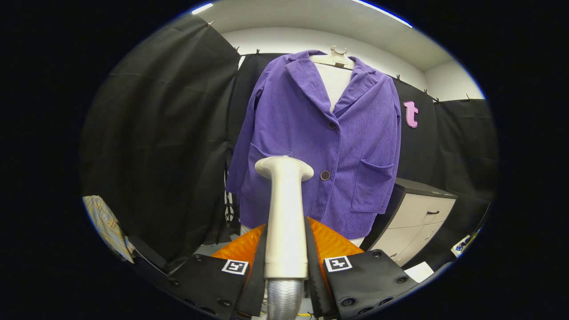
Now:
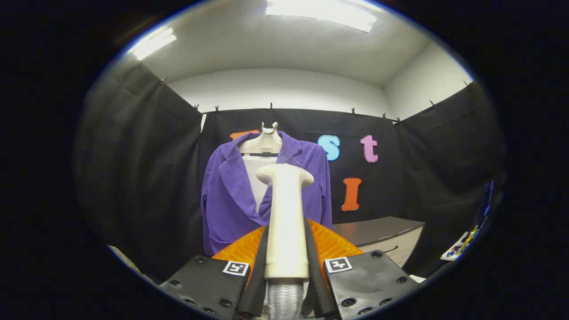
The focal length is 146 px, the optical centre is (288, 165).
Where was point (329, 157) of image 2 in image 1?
hidden
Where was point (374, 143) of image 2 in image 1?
[415, 110]
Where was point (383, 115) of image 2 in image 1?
[425, 91]
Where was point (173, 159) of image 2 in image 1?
[206, 87]
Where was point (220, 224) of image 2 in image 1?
[273, 125]
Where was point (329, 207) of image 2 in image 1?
[400, 134]
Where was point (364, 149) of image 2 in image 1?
[406, 112]
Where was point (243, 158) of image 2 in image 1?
[314, 63]
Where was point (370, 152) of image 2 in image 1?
[411, 117]
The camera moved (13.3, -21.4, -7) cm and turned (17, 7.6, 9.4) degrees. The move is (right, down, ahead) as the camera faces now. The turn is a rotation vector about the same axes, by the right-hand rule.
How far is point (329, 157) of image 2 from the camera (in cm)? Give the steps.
In image 1: hidden, so can't triangulate
Estimated depth ≈ 120.2 cm
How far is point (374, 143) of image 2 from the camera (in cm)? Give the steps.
In image 1: (415, 110)
Lens distortion: too large to triangulate
Estimated depth ≈ 123.7 cm
